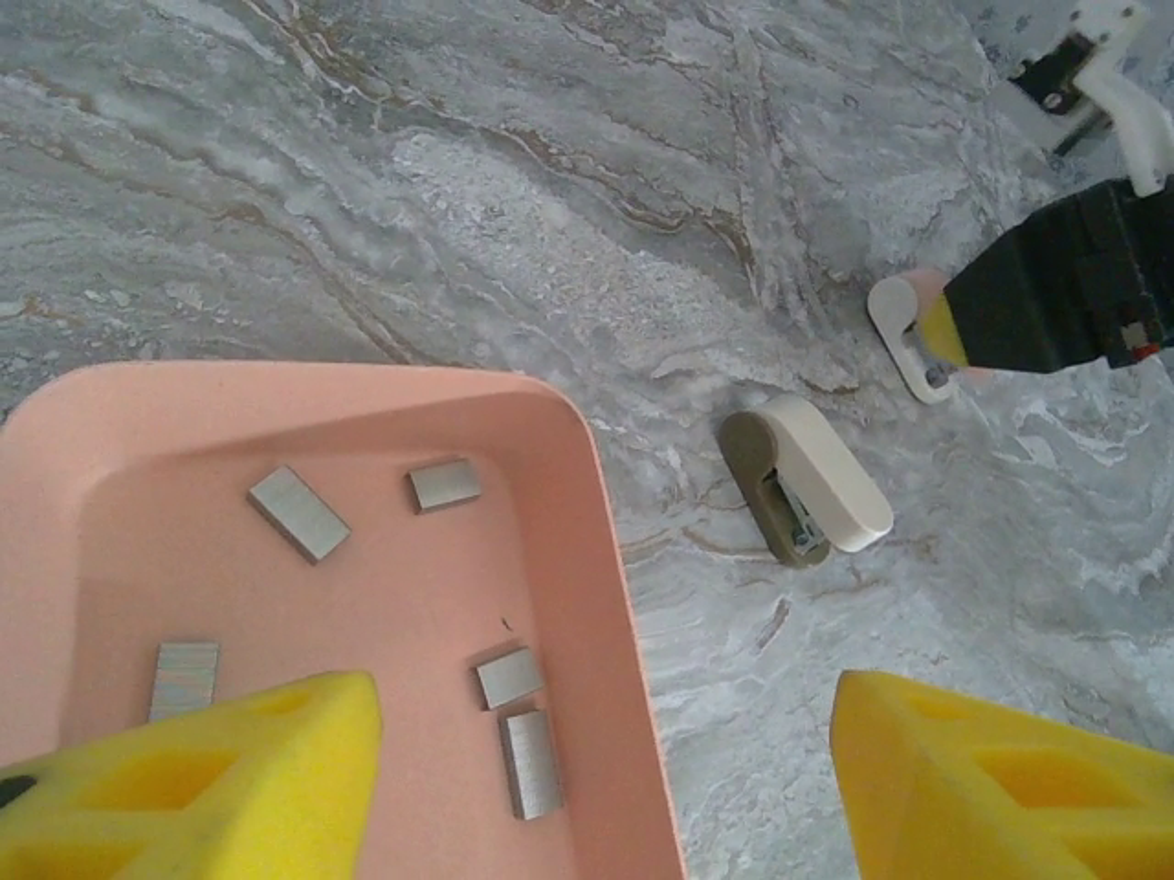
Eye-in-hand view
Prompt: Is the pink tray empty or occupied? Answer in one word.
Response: Occupied

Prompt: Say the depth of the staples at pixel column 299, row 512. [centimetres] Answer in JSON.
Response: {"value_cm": 19.1}

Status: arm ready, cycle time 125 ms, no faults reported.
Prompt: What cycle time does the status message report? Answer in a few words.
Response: 125 ms

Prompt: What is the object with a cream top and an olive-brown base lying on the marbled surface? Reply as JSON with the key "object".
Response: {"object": "stapler"}

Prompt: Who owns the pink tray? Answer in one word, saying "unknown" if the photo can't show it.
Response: Unknown

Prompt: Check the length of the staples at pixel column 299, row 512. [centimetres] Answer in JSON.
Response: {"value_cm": 2.6}

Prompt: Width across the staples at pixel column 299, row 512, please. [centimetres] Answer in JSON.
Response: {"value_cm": 1.3}

